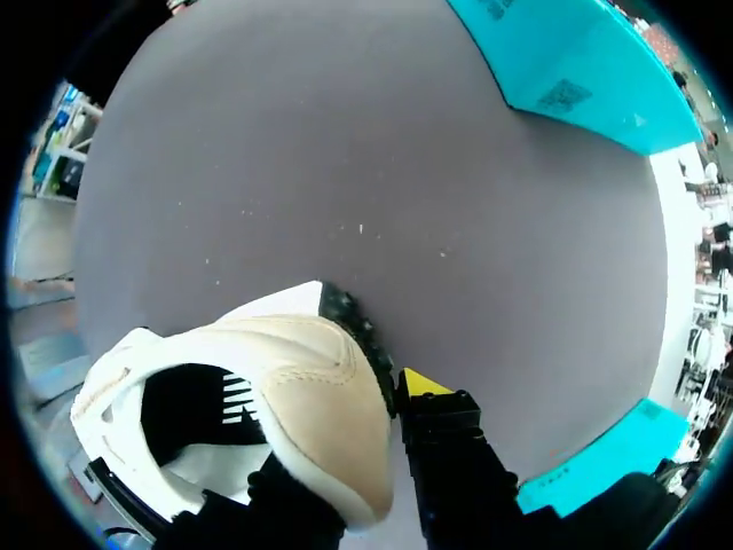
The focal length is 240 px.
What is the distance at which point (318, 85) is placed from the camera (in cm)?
13.8

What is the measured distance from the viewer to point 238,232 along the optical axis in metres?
0.14

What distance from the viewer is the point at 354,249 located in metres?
0.15

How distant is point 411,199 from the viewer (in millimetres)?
149

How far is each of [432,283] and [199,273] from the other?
0.562ft

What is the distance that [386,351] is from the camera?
15.6cm

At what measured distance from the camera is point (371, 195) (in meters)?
0.15

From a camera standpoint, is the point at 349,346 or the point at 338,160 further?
the point at 338,160

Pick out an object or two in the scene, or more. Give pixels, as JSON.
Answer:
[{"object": "dark insole", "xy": [206, 407]}]

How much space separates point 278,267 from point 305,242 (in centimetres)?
2.4

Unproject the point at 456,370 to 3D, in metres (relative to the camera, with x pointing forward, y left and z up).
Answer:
(0.160, -0.052, -0.064)

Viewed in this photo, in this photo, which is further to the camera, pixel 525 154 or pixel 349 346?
pixel 525 154

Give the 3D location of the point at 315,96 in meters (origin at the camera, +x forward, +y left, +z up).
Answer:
(0.139, 0.052, 0.141)

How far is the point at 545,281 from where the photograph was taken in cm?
15.8

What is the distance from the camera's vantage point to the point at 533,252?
6.13 inches

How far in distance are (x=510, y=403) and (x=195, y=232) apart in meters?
0.29

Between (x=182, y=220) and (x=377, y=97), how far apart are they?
0.592 ft
